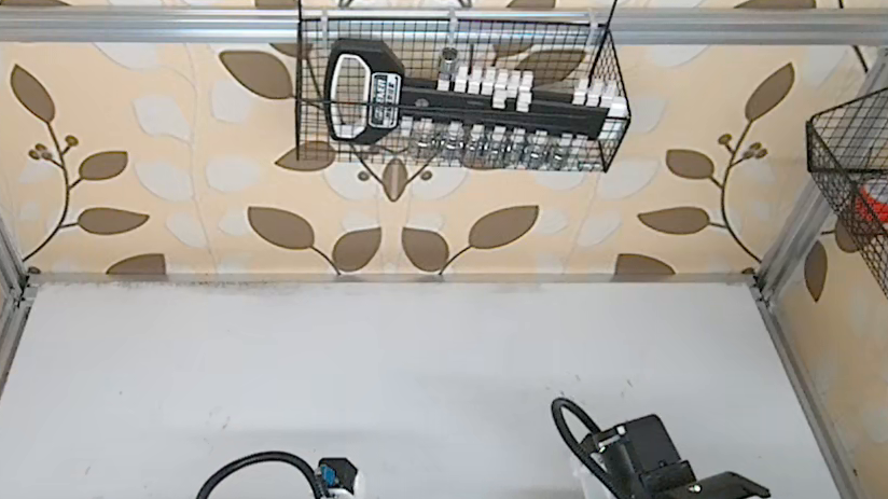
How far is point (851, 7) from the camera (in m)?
0.934
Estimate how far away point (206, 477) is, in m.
0.742
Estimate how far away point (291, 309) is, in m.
1.227
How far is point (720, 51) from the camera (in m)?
0.979
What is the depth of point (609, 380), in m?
1.098
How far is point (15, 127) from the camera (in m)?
1.065
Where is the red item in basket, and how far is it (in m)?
(879, 201), 0.896 m
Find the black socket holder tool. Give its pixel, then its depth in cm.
(489, 114), 83.3 cm
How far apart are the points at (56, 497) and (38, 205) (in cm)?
44.3
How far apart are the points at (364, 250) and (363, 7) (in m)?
0.386
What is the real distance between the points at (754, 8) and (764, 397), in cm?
50.5
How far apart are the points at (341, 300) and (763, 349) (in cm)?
62.1
